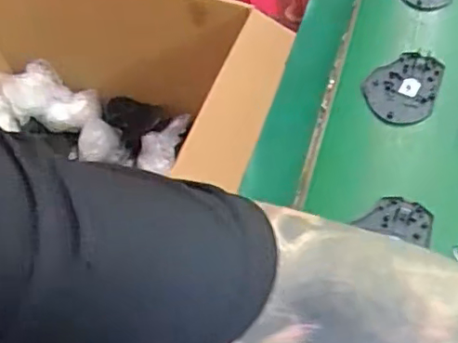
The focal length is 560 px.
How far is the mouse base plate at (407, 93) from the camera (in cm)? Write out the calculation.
Edges: (360, 87), (440, 87)
Real size: about 8.3 cm
Size in pixels = 440 - 360 = 80 px
Distance = focal length * real size / size in pixels = 560 * 8.3 / 80 = 58.1 cm
